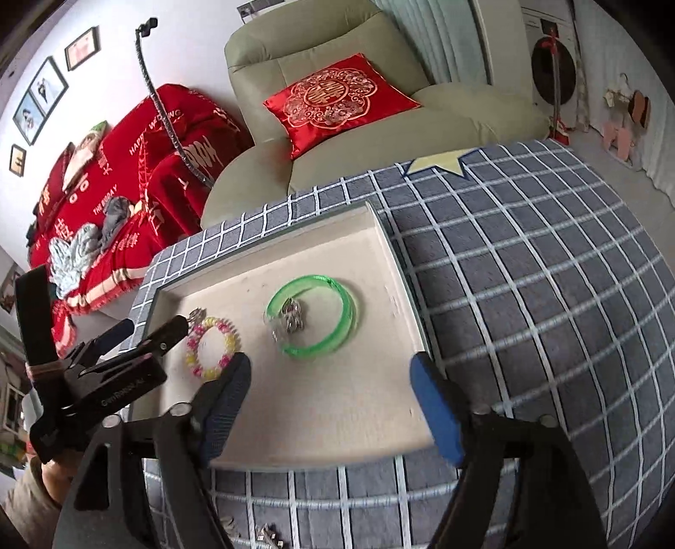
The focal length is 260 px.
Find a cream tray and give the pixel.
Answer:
(392, 271)

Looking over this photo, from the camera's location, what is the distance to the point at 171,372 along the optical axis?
0.768 feet

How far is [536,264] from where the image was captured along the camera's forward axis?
178mm

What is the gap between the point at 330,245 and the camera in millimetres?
266

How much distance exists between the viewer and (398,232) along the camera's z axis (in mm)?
250

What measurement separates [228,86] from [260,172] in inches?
39.91

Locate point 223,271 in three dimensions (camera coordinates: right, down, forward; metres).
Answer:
(-0.131, -0.005, 0.281)

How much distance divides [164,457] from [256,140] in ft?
3.793

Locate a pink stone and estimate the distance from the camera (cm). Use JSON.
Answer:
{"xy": [211, 322], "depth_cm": 25.4}

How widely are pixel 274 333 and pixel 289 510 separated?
0.494ft

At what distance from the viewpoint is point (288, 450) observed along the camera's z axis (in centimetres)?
15.6

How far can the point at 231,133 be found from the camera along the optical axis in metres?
1.137

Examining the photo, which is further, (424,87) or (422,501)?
(424,87)

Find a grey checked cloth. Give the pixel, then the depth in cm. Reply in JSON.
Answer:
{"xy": [528, 296], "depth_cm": 16.7}

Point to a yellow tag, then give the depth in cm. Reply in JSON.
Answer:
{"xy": [439, 162], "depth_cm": 30.2}

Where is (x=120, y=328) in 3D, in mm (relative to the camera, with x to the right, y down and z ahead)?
(-225, 53, 198)

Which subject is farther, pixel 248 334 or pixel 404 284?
pixel 248 334

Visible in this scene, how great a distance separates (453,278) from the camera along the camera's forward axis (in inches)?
7.92

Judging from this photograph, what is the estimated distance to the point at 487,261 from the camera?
0.199 meters

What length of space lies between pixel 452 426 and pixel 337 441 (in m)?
0.113

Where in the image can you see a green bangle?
(337, 313)

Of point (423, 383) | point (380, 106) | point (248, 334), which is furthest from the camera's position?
point (380, 106)
